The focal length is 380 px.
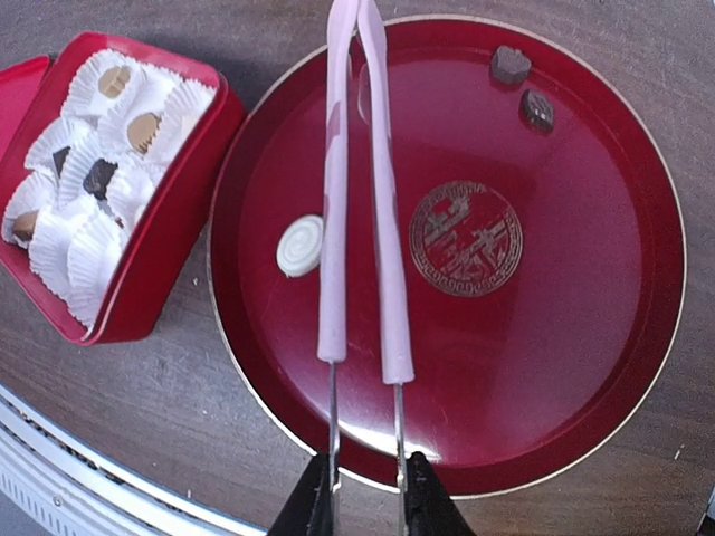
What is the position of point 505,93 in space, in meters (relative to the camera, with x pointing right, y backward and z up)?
(0.098, -0.230, 0.118)

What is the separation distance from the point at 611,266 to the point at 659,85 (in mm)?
177

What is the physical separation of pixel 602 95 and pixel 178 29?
1.130 ft

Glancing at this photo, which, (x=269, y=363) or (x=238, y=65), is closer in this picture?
(x=269, y=363)

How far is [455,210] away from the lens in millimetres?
222

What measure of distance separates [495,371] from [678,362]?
0.150 metres

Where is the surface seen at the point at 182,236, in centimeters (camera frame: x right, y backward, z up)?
(-11.3, -21.8, 1.8)

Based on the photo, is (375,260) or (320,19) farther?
(320,19)

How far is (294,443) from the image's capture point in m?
0.216

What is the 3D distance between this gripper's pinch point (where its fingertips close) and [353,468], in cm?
11.4

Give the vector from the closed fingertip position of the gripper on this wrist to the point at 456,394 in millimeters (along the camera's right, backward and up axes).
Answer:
(53, -118, -22)

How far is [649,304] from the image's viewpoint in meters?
0.203

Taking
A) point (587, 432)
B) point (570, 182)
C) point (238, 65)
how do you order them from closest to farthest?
point (587, 432) → point (570, 182) → point (238, 65)

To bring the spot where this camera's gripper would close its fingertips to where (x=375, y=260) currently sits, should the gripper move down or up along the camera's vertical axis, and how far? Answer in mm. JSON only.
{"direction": "up", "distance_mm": 57}

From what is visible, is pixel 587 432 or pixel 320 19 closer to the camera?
pixel 587 432

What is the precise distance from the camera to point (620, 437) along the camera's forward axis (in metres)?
0.200

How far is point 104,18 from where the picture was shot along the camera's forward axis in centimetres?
27.5

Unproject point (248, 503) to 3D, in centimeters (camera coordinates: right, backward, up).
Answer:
(-7.7, -21.3, -16.0)

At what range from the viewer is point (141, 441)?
0.222m

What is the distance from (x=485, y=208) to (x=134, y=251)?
20.5 cm

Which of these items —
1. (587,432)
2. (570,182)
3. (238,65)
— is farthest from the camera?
(238,65)

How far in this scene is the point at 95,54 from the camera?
0.230m

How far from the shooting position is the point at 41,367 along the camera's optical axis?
0.769 ft

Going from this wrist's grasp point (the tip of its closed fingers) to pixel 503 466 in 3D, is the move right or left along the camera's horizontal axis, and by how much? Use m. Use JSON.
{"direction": "right", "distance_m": 0.083}

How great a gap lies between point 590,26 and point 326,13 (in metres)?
0.222

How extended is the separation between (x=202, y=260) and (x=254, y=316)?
0.053 metres

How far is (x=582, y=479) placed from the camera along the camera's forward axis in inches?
7.81
